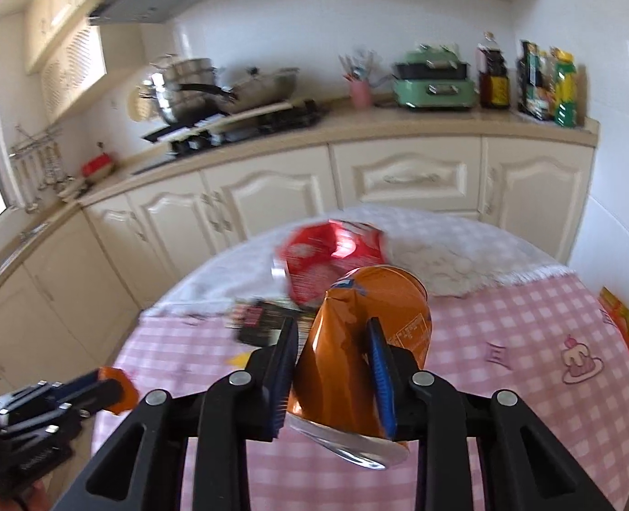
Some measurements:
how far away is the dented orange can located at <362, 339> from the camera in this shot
Depth: 113 millimetres.

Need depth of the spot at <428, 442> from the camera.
The camera is 53 millimetres from the spot at <428, 442>.

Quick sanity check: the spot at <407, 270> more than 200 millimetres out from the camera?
yep

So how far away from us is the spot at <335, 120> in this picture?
That's 784 millimetres.

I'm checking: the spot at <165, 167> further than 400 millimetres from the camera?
yep

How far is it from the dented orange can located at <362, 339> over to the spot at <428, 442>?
The distance is about 62 millimetres.

